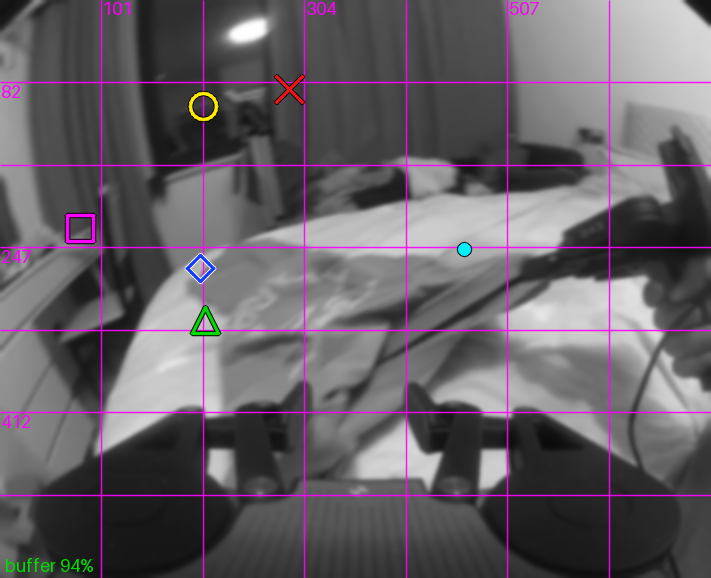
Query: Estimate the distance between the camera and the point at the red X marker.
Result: About 141 cm
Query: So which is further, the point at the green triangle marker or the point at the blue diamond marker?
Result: The point at the blue diamond marker
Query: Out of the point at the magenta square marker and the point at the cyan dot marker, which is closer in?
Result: The point at the cyan dot marker
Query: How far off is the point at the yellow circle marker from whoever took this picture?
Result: About 152 cm
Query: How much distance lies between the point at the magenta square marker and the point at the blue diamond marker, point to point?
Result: About 134 cm
